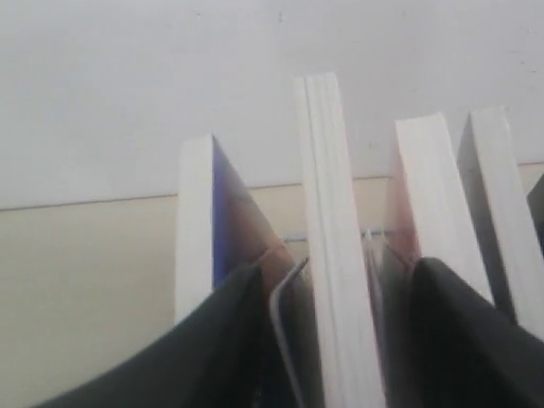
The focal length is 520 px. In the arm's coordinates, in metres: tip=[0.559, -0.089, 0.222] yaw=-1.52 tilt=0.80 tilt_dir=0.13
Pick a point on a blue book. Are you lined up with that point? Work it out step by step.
Blue book: at (229, 217)
Going straight down, the gripper lands at: (350, 337)
Error right in the picture ≈ -0.044 m
Error up in the picture ≈ 0.046 m
Picture right, in the arm's axes = (cos(yaw), sin(yaw)) = (cos(-1.52), sin(-1.52)) = (0.051, -0.999)
Picture up, in the arm's axes = (-sin(yaw), cos(yaw)) = (0.999, 0.051)
Move = error right × picture right + error up × picture up = -0.044 × (0.051, -0.999) + 0.046 × (0.999, 0.051) = (0.044, 0.046) m
Target = tip + move = (0.559, -0.089) + (0.044, 0.046) = (0.603, -0.043) m
Distance to move = √(0.044² + 0.046²) = 0.064 m
Lined up (within 0.02 m)? 0.064 ≥ 0.02, so no
